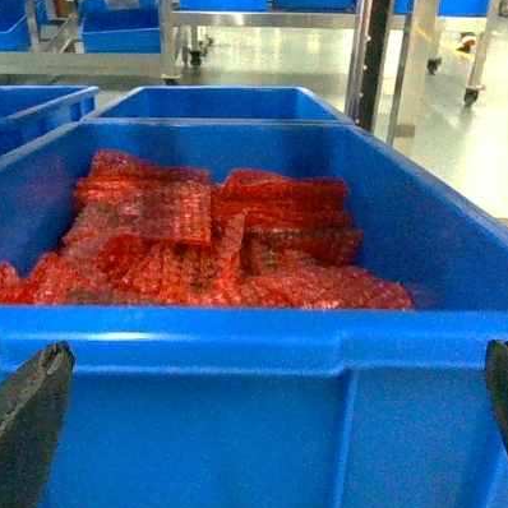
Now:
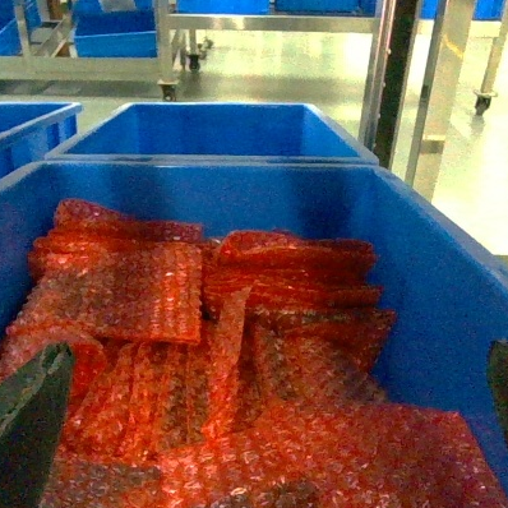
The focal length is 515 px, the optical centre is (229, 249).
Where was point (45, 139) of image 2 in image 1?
[69, 115]
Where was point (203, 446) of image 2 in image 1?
[216, 291]
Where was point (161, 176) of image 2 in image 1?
[176, 133]
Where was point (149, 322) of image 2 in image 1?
[172, 230]
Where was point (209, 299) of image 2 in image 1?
[217, 220]
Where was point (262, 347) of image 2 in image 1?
[257, 253]
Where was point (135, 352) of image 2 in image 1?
[163, 249]
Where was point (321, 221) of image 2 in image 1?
[306, 171]
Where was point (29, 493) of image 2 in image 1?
on the gripper
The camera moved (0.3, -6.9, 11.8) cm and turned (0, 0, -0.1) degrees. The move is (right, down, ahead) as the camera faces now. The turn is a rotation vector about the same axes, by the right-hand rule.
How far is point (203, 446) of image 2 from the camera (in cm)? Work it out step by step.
Same point in image 1: (216, 291)
Lens distortion: small
Without the rotation = (216, 291) rotated by (0, 0, 0.1) degrees = (216, 291)
Parallax in y = 291 − 446 = -155 px
Pixels from centre = 291 − 249 = 42 px
Depth = (focal length × move down − pixels from centre × move ahead) / parallax = (515 × (-6.9) − 42 × 11.8) / (-155) = (-3553.5 − 495.6) / (-155) = -4049.1 / (-155) = 26.1 cm
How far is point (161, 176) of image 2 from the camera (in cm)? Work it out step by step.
Same point in image 1: (176, 133)
Lens distortion: small
Without the rotation = (176, 133) rotated by (0, 0, 0.1) degrees = (176, 133)
Parallax in y = 133 − 176 = -43 px
Pixels from centre = 133 − 249 = -116 px
Depth = (focal length × move down − pixels from centre × move ahead) / parallax = (515 × (-6.9) − (-116) × 11.8) / (-43) = (-3553.5 − (-1368.8)) / (-43) = -2184.7 / (-43) = 50.8 cm
